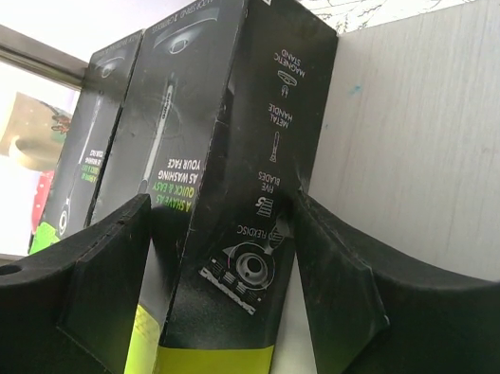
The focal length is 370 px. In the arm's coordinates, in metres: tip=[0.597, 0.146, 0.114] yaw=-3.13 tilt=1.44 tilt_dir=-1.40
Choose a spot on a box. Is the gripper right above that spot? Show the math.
Box: pixel (218, 132)
Spot straight below the gripper: (222, 202)
Gap right in the image ≈ 0.021 m
Gap up in the image ≈ 0.015 m
Image right, in the arm's axes = (cos(yaw), sin(yaw)) = (cos(-3.13), sin(-3.13)) = (-1.000, -0.012)
Image up, in the arm's axes = (-sin(yaw), cos(yaw)) = (0.012, -1.000)
Move = gap right · image right + gap up · image up = 0.021 · (-1.000, -0.012) + 0.015 · (0.012, -1.000) = (-0.021, -0.015) m
New position = tip + move = (0.597, 0.146) + (-0.021, -0.015) = (0.576, 0.131) m
Distance to move = √((-0.021)² + (-0.015)²) = 0.026 m
Lined up (within 0.02 m)? 0.026 ≥ 0.02, so no
